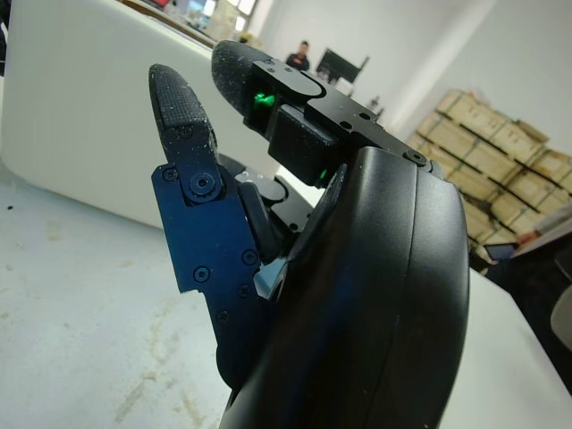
### What's the distance from my viewpoint to the surface at column 145, row 67? Give it in inches. Leave out the unit.
6.6

